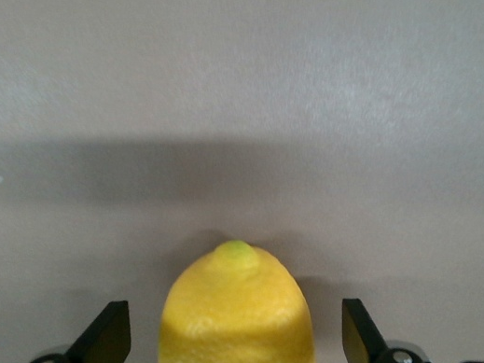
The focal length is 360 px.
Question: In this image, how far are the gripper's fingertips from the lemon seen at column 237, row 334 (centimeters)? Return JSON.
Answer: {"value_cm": 3.6}

